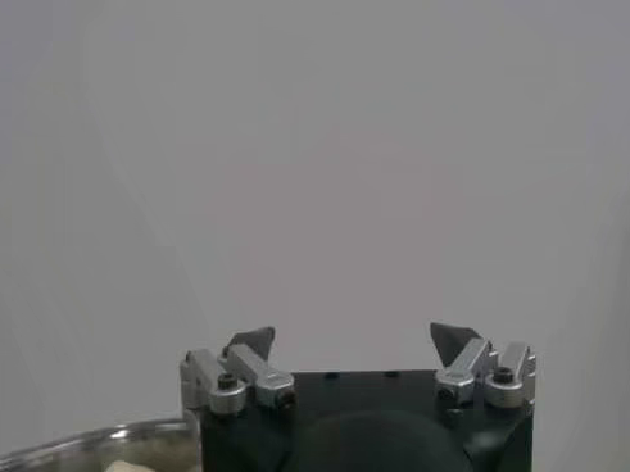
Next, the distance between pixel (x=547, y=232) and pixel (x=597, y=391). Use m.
0.220 m.
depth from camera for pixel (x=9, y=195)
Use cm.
72.9 cm.
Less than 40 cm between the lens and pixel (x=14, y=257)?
No.
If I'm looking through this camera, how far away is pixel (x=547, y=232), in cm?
56.4 cm.
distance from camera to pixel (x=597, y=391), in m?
0.527 m.
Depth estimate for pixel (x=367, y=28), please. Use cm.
63.9 cm.
